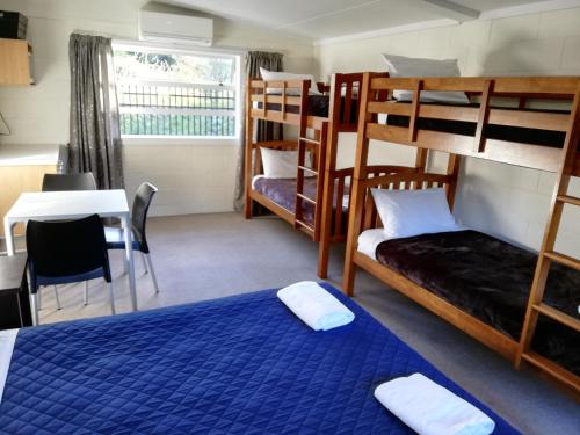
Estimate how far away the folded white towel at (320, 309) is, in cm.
180.4
